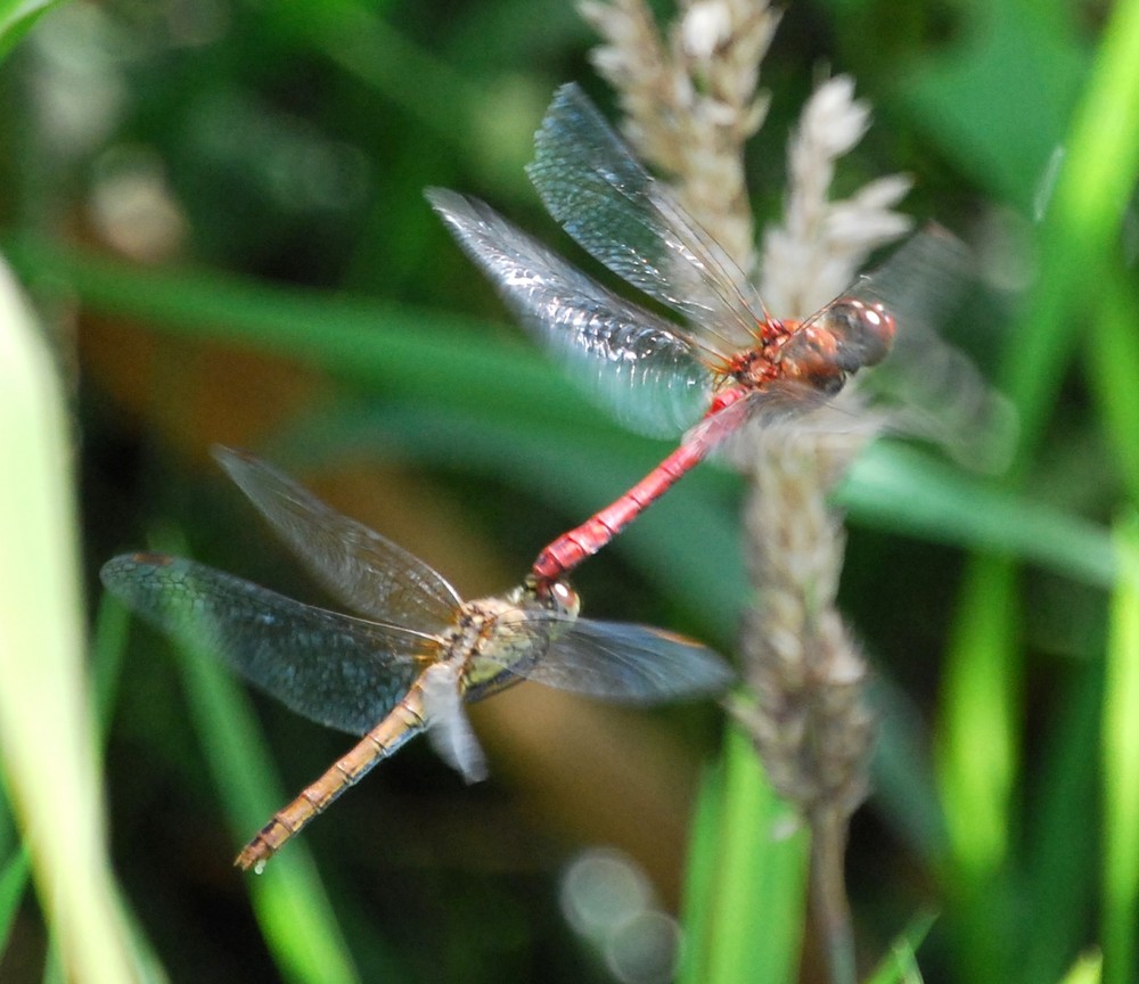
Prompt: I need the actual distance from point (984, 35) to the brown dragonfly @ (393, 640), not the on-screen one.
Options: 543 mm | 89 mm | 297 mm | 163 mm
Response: 89 mm

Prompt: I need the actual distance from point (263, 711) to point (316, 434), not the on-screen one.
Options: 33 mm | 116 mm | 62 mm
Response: 33 mm

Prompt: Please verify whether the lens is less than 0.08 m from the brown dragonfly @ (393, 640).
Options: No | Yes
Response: No

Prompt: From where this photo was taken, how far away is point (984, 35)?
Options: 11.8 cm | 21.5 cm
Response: 21.5 cm

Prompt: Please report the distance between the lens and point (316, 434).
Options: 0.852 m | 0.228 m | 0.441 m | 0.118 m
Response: 0.228 m

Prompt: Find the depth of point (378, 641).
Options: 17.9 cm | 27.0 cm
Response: 17.9 cm

